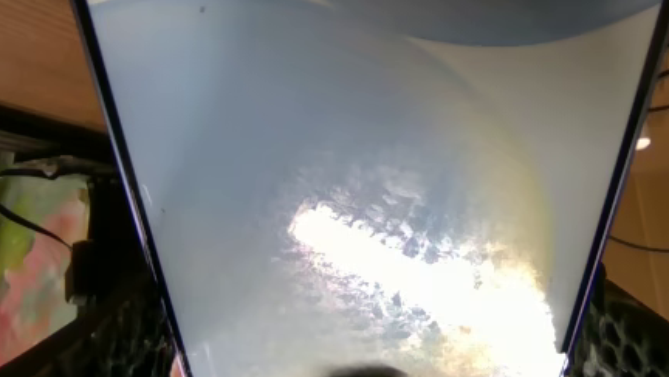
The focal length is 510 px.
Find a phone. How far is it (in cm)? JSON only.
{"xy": [373, 17], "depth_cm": 6.1}
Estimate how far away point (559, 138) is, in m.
0.069
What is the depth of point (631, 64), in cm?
6.4
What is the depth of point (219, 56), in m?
0.063
